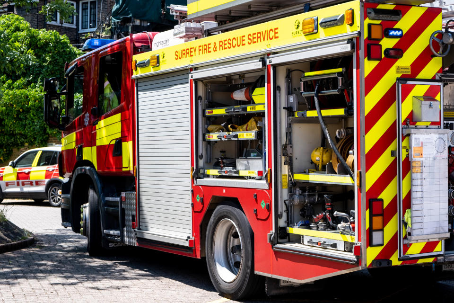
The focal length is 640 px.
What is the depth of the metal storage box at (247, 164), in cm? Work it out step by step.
Edge pixels: (236, 164), (262, 164)
True size ≈ 28.3 cm
Size in pixels = 262 - 236 = 26 px
Depth = focal length × true size / size in pixels = 640 × 28.3 / 26 = 696.6 cm
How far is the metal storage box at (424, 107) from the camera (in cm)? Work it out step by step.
Edge pixels: (412, 108), (440, 108)
True size ≈ 23.9 cm
Size in pixels = 440 - 412 = 28 px
Depth = focal length × true size / size in pixels = 640 × 23.9 / 28 = 546.3 cm
